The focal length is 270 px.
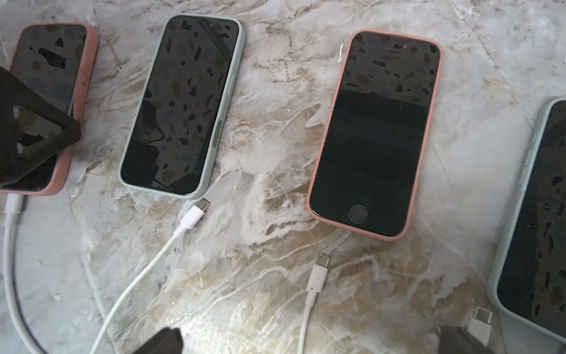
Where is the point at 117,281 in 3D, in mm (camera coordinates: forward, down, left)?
(225, 75, 125)

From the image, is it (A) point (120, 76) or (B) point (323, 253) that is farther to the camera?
(A) point (120, 76)

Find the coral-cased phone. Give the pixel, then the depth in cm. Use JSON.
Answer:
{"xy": [56, 51], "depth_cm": 27.5}

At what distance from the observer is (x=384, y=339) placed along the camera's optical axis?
17.5 centimetres

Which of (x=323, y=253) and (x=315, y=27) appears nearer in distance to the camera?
(x=323, y=253)

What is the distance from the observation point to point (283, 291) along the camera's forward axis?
19.6 cm

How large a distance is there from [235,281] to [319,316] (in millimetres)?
65

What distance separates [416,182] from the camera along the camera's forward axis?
7.25 inches

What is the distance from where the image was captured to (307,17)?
24.6 centimetres

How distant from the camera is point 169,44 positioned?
0.254 m

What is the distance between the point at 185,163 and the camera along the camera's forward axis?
0.226m

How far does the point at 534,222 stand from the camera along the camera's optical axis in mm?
161

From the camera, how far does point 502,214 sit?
0.576 ft

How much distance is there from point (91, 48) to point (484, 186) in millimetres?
350

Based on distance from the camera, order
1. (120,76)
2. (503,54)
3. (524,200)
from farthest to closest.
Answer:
(120,76)
(503,54)
(524,200)

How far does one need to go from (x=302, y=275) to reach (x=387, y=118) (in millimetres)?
125

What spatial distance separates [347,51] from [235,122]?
4.19 inches

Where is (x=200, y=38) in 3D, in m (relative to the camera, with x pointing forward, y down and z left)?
(0.249, -0.111, 0.069)

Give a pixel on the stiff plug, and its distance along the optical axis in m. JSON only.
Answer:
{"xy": [14, 204], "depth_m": 0.253}
